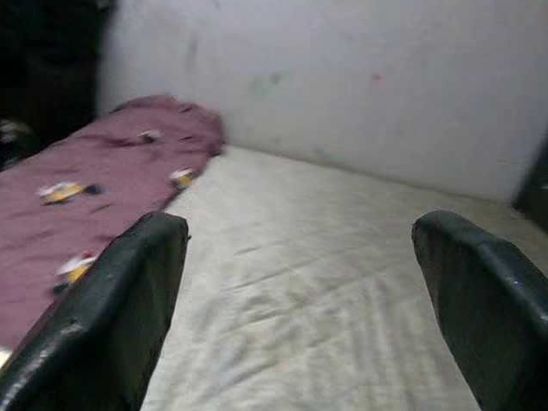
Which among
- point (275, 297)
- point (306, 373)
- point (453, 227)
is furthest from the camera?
point (275, 297)

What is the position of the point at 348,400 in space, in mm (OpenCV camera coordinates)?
(104, 273, 496)

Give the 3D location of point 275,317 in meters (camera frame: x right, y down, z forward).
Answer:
(0.003, 0.195, 0.614)

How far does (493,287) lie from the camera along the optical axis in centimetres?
6.8

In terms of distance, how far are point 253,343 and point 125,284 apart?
20.87 inches

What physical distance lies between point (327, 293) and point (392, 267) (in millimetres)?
218

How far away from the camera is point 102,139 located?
1.087m

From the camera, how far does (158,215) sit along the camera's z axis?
0.298ft

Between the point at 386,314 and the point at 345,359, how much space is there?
0.515ft

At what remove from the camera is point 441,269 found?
0.090 metres

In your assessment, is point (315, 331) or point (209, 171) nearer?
point (315, 331)

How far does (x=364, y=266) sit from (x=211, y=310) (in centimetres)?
37.7

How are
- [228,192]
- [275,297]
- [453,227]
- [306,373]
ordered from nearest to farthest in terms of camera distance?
1. [453,227]
2. [306,373]
3. [275,297]
4. [228,192]

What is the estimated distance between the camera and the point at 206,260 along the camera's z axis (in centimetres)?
71.9

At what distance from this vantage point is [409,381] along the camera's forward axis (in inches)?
21.47

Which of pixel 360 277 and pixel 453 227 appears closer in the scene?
pixel 453 227

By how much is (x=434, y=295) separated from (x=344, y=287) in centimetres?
65.4

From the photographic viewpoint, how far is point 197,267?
694 mm

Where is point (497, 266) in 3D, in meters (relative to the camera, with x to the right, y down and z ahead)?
(0.044, 0.012, 0.069)

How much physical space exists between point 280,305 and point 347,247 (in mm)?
291

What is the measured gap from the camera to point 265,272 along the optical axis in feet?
2.364

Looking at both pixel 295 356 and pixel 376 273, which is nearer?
pixel 295 356

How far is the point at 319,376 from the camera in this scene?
52.1 centimetres
